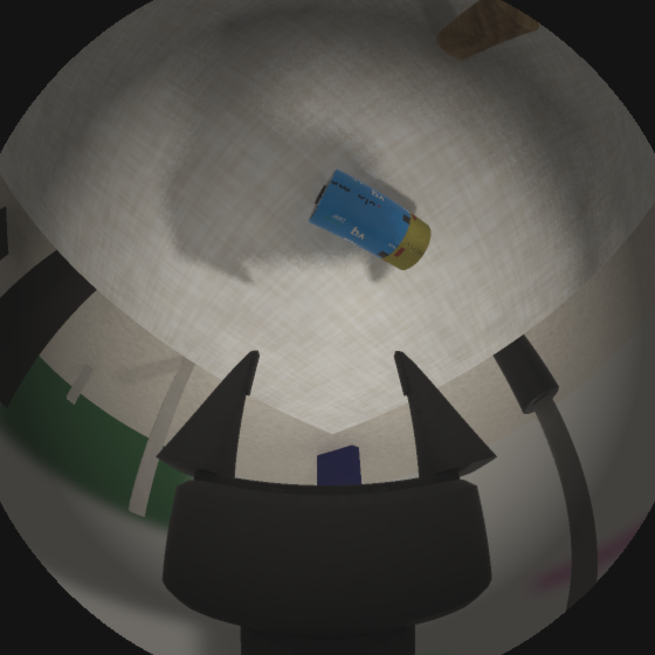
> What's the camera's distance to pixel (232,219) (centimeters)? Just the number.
12.9
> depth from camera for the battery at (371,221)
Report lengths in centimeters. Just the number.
10.2
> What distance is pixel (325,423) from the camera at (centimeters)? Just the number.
30.2
